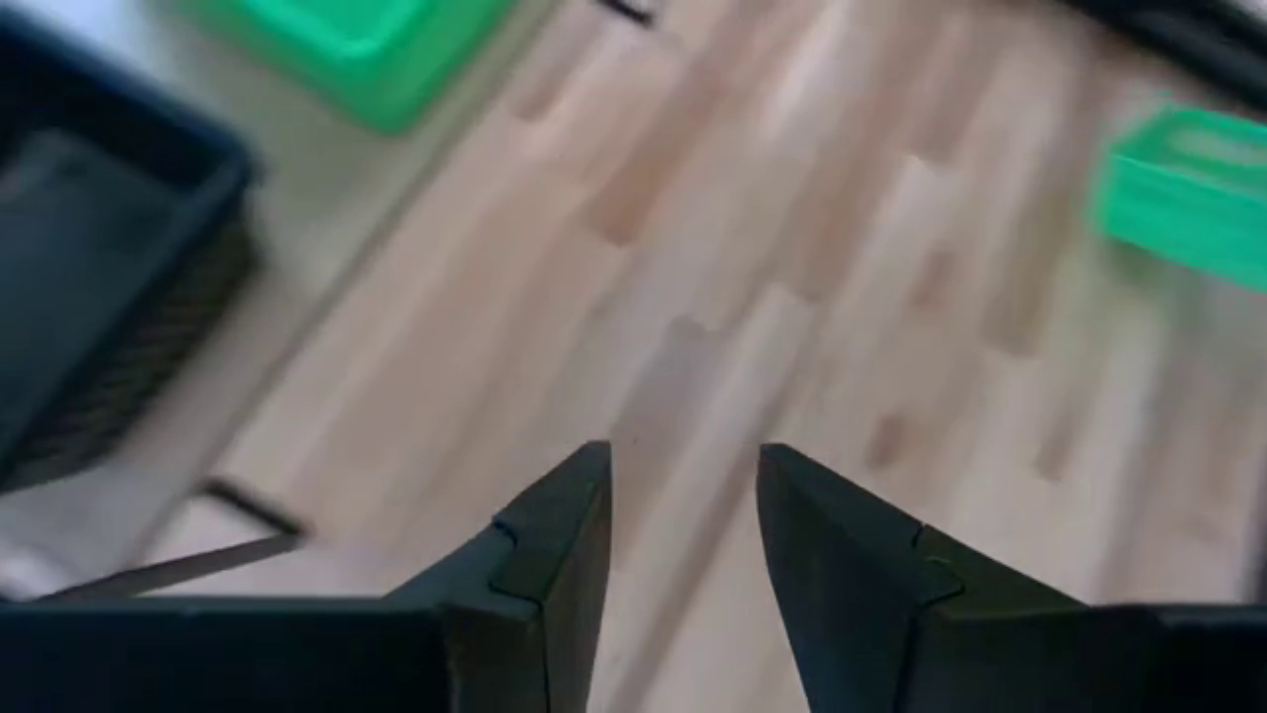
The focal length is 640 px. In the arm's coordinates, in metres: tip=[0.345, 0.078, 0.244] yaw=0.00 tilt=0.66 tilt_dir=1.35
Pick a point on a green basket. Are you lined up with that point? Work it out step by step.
Green basket: at (377, 50)
Where the gripper would land, going straight down: (583, 529)
Error right in the picture: about -0.075 m
Error up in the picture: about 0.118 m
Picture right, in the arm's axes = (cos(yaw), sin(yaw)) = (cos(0.00), sin(0.00)) = (1.000, 0.000)
Picture up, in the arm's axes = (-sin(yaw), cos(yaw)) = (0.000, 1.000)
Move = error right * picture right + error up * picture up = -0.075 * (1.000, 0.000) + 0.118 * (0.000, 1.000) = (-0.075, 0.118) m
Goal = tip + move = (0.345, 0.078) + (-0.075, 0.118) = (0.270, 0.196) m
Distance to move = sqrt((-0.075)^2 + 0.118^2) = 0.140 m
Lined up (within 0.02 m)? 0.140 >= 0.02, so no
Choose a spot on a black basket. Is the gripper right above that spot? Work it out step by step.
Black basket: at (125, 177)
Where the gripper would land, going straight down: (583, 529)
Error right in the picture: about -0.167 m
Error up in the picture: about 0.107 m
Picture right, in the arm's axes = (cos(yaw), sin(yaw)) = (cos(0.00), sin(0.00)) = (1.000, 0.000)
Picture up, in the arm's axes = (-sin(yaw), cos(yaw)) = (0.000, 1.000)
Move = error right * picture right + error up * picture up = -0.167 * (1.000, 0.000) + 0.107 * (0.000, 1.000) = (-0.167, 0.107) m
Goal = tip + move = (0.345, 0.078) + (-0.167, 0.107) = (0.178, 0.185) m
Distance to move = sqrt((-0.167)^2 + 0.107^2) = 0.198 m
Lined up (within 0.02 m)? 0.198 >= 0.02, so no
